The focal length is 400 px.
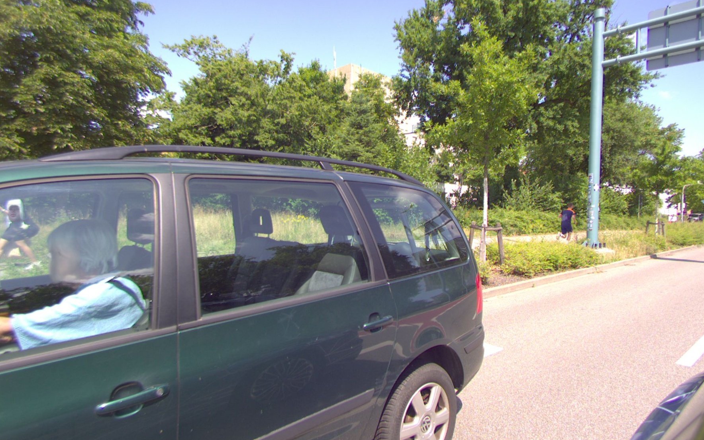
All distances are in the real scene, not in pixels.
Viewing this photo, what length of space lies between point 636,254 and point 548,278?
6613mm

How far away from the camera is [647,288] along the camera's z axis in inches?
312

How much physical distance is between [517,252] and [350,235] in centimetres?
674

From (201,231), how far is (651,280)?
34.2 feet

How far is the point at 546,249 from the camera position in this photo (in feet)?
32.0

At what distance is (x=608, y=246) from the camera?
1243 cm

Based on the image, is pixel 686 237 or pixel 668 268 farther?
pixel 686 237

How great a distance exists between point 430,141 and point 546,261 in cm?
384

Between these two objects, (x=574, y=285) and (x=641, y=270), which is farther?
(x=641, y=270)

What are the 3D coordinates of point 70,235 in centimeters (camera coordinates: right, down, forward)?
(-105, 5, 147)

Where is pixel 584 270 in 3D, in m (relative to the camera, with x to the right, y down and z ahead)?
(5.83, 1.23, 9.95)

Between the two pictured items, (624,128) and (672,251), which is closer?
(672,251)

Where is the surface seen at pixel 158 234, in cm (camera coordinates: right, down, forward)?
(-105, 8, 215)

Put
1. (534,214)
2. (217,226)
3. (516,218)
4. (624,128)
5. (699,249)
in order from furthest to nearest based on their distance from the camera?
(624,128)
(534,214)
(516,218)
(699,249)
(217,226)

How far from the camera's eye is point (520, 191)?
25068 millimetres

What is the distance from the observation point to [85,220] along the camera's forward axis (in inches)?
60.8

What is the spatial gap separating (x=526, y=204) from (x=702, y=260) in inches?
389

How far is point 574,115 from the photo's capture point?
2331 centimetres

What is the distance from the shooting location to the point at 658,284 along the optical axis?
848 centimetres

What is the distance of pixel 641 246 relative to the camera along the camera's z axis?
1331cm

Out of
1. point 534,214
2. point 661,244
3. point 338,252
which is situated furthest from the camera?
point 534,214

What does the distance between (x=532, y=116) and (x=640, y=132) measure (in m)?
16.8

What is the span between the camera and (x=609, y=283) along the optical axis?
28.0ft
